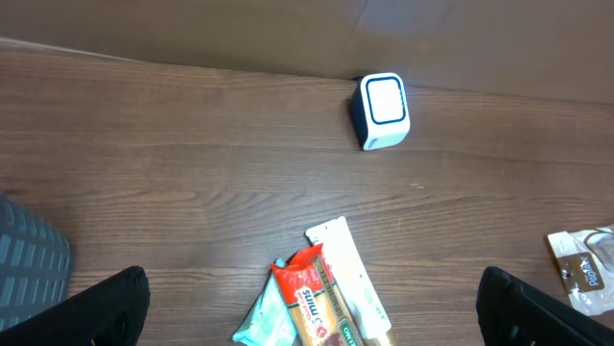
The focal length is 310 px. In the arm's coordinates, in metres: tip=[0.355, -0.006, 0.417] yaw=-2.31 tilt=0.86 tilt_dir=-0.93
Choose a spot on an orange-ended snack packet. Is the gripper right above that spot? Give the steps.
Orange-ended snack packet: pixel (318, 310)
Spot straight below the gripper: (246, 295)
Offset right in the image ≈ 0.102 m
Offset up in the image ≈ -0.019 m
Image right, in the arm's axes = (cos(yaw), sin(yaw)) = (cos(-2.31), sin(-2.31)) = (-0.674, -0.739)
Image up, in the arm's axes = (-sin(yaw), cos(yaw)) = (0.739, -0.674)
Move = offset right × image right + offset up × image up = 0.102 × (-0.674, -0.739) + (-0.019) × (0.739, -0.674) = (-0.083, -0.063) m
Goal = tip + move = (0.355, -0.006) + (-0.083, -0.063) = (0.272, -0.069) m
Distance to move = √((-0.083)² + (-0.063)²) = 0.104 m
Lined up (within 0.02 m)? 0.104 ≥ 0.02, so no
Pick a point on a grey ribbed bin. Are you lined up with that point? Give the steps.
Grey ribbed bin: pixel (36, 259)
Spot straight below the gripper: (246, 295)
Offset right in the image ≈ -0.247 m
Offset up in the image ≈ 0.035 m
Image right, in the arm's axes = (cos(yaw), sin(yaw)) = (cos(-2.31), sin(-2.31)) = (-0.674, -0.739)
Image up, in the arm's axes = (-sin(yaw), cos(yaw)) = (0.739, -0.674)
Move = offset right × image right + offset up × image up = -0.247 × (-0.674, -0.739) + 0.035 × (0.739, -0.674) = (0.192, 0.159) m
Goal = tip + move = (0.355, -0.006) + (0.192, 0.159) = (0.547, 0.153) m
Distance to move = √(0.192² + 0.159²) = 0.249 m
Lined up (within 0.02 m)? 0.249 ≥ 0.02, so no
